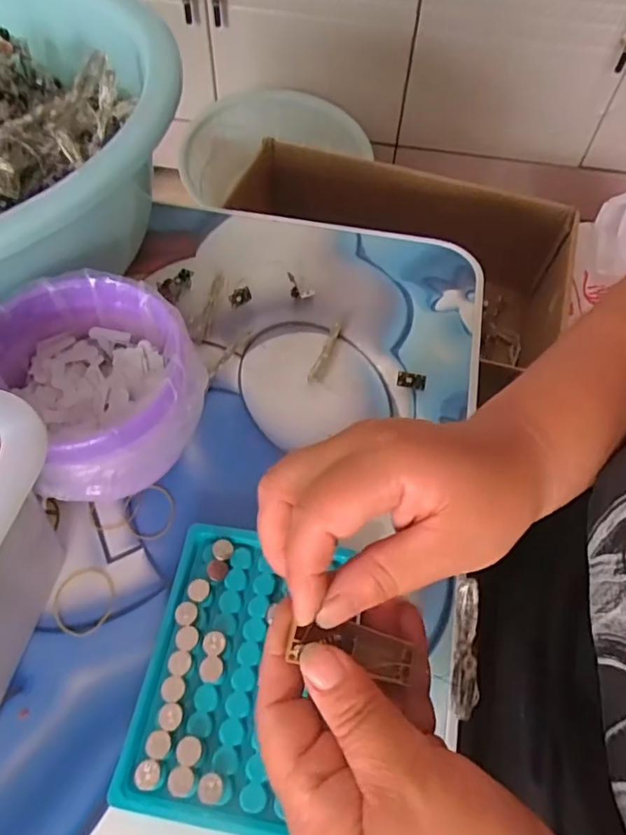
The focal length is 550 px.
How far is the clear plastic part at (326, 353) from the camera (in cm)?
38.5
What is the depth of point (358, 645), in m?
0.21
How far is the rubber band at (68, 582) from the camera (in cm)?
29.9
